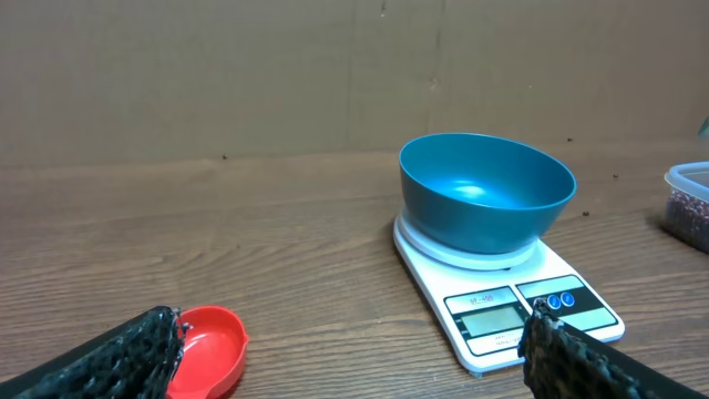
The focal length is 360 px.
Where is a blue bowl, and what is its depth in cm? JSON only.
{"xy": [489, 188], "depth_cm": 42.1}
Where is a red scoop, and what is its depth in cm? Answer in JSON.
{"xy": [211, 370], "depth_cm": 25.6}
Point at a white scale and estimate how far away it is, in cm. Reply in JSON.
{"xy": [481, 288], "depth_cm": 31.8}
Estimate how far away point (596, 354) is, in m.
0.071
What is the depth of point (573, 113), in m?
0.706
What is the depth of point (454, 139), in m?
0.421
